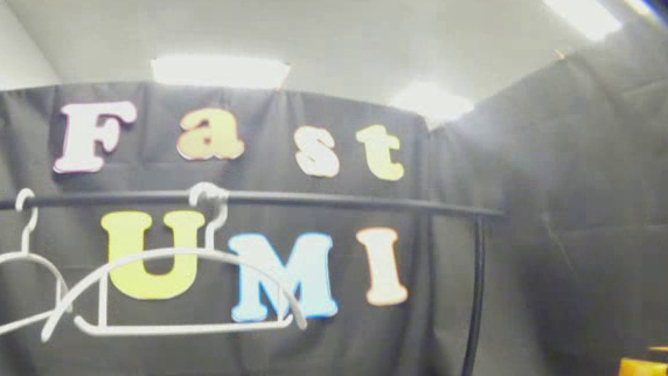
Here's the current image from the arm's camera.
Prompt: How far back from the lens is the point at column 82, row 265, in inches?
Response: 35.8 inches

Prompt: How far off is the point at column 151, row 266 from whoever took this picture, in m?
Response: 1.029 meters

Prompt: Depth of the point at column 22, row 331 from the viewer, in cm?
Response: 73.3 centimeters

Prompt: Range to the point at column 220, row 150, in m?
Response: 1.262 meters

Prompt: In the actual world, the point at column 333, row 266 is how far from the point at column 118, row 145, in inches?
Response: 34.5 inches

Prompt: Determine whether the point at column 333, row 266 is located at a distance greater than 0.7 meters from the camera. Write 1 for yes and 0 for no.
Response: 1

